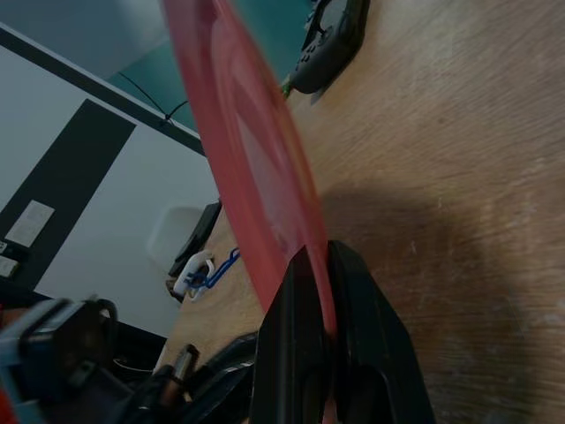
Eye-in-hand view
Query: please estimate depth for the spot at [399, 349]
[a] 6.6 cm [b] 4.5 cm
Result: [a]
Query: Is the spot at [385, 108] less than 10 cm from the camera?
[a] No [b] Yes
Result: [a]
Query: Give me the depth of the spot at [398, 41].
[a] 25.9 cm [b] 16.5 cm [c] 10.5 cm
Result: [a]
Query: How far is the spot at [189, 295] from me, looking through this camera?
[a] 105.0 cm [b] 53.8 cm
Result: [b]
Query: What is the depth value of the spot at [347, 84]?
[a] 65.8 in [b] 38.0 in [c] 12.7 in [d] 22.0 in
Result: [c]
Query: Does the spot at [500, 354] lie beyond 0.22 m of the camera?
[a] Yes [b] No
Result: [b]
